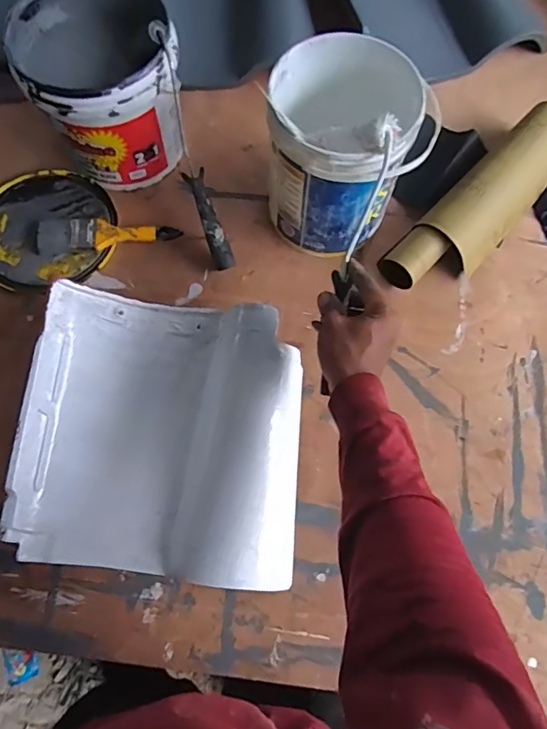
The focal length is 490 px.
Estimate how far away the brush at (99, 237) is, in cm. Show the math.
Opposite edges: (35, 234), (183, 234)
Real size across the view ≈ 20.5 cm
Size in pixels = 183 - 35 = 148 px
Depth = focal length · real size / size in pixels = 490 · 20.5 / 148 = 67.9 cm
